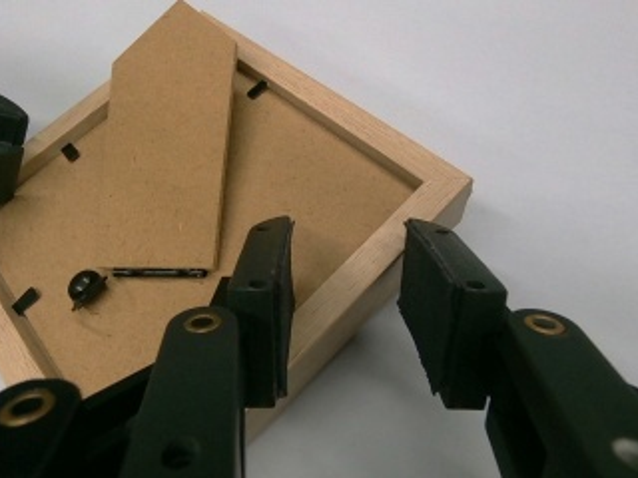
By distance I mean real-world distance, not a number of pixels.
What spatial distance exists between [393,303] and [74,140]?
11.5cm

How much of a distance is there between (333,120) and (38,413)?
0.094m

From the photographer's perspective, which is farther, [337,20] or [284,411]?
[337,20]

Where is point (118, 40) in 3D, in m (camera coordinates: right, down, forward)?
(-0.096, -0.095, 0.204)

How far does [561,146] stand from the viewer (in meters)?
0.154

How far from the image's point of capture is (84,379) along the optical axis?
0.334 ft

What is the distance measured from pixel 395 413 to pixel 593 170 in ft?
0.345

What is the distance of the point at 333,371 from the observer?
127mm

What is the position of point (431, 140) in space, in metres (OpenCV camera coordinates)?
(0.041, -0.036, 0.160)

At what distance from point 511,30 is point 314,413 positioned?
0.169m

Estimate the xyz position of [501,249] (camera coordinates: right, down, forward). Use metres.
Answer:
(0.058, 0.004, 0.138)

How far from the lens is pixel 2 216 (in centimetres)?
12.7

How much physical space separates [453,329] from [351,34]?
158 mm

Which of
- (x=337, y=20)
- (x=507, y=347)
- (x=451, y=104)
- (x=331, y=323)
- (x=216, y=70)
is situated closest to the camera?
(x=507, y=347)

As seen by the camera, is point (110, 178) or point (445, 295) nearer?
point (445, 295)

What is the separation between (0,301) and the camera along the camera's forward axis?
0.108m

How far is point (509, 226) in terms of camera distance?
142mm

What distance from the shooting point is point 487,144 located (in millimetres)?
157

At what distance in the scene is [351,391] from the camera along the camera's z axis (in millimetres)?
124

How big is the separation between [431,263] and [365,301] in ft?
0.088

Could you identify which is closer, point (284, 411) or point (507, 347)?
point (507, 347)

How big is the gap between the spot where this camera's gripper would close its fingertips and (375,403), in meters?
0.040

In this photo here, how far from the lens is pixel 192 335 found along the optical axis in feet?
0.199

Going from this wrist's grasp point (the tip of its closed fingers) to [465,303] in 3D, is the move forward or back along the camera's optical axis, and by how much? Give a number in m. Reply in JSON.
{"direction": "back", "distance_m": 0.044}

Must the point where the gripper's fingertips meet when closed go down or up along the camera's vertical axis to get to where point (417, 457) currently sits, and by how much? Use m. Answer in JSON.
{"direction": "down", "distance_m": 0.050}

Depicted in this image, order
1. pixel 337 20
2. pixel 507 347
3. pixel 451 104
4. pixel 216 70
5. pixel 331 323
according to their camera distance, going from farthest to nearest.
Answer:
pixel 337 20 → pixel 451 104 → pixel 216 70 → pixel 331 323 → pixel 507 347

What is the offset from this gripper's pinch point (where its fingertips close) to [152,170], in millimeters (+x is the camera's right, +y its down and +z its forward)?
(-51, -27, 1)
